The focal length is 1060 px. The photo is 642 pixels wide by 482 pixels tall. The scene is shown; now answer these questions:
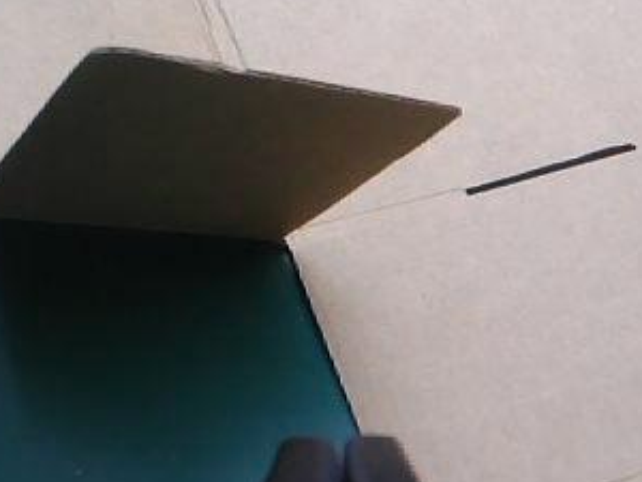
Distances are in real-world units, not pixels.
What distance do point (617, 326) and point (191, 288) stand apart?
12.3cm

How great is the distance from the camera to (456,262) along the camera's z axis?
31.4 cm

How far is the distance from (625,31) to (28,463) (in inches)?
9.60

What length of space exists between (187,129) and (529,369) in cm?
11.8

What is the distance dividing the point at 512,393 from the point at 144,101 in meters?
0.129

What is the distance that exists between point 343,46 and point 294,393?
13.6cm

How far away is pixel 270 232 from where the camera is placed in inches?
12.27

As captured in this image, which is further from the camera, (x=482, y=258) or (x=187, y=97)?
(x=482, y=258)

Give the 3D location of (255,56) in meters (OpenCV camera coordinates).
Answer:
(-0.023, -0.064, 0.367)

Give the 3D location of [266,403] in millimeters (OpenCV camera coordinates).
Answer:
(-15, 44, 287)

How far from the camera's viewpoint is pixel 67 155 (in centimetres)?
25.3

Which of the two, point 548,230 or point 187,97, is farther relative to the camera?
point 548,230

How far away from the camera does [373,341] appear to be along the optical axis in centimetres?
29.8

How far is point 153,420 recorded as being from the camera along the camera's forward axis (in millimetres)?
285

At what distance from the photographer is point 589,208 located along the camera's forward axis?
1.065ft

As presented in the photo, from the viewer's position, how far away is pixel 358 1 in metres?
0.383

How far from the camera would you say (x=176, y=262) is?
0.316m

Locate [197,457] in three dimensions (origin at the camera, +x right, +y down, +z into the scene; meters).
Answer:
(-0.032, 0.057, 0.278)

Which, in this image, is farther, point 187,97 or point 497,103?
point 497,103

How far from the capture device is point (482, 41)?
369 millimetres

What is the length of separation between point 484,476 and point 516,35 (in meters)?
0.167
